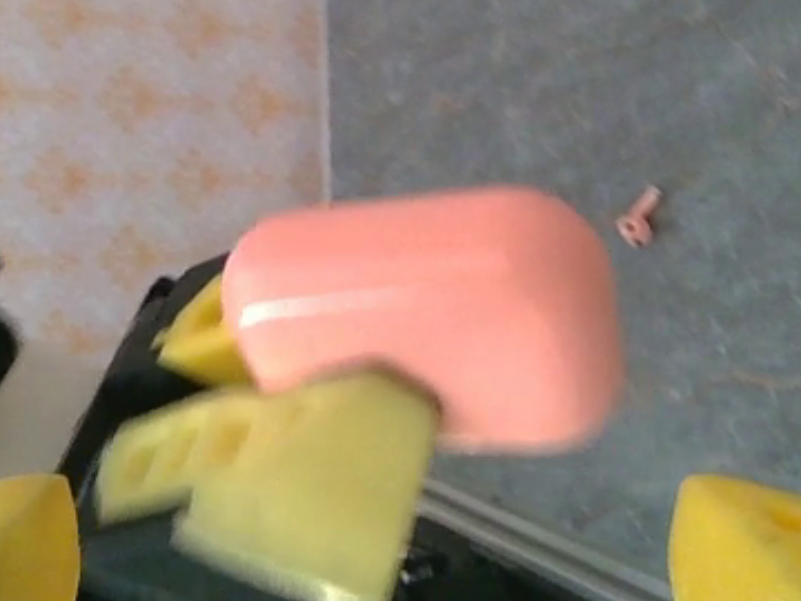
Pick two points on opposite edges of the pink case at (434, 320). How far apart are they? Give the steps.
Physical size: about 5.9 cm
Opposite edges: (225, 320), (619, 320)
Size in pixels = 619 - 225 = 394 px
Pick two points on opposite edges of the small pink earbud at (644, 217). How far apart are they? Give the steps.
Physical size: about 3.0 cm
Opposite edges: (625, 239), (664, 197)
Size in pixels = sqrt((664 - 625)^2 + (239 - 197)^2) = 57 px
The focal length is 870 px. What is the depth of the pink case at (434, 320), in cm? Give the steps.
Depth = focal length * physical size / size in pixels = 870 * 5.9 / 394 = 13.0 cm
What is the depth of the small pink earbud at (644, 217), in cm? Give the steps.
Depth = focal length * physical size / size in pixels = 870 * 3.0 / 57 = 45.8 cm
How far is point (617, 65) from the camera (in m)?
0.485
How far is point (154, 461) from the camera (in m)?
0.148
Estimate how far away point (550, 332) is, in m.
0.119
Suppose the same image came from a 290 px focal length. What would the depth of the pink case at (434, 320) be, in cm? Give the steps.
Depth = focal length * physical size / size in pixels = 290 * 5.9 / 394 = 4.3 cm
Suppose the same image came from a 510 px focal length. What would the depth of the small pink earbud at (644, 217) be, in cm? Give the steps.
Depth = focal length * physical size / size in pixels = 510 * 3.0 / 57 = 26.8 cm
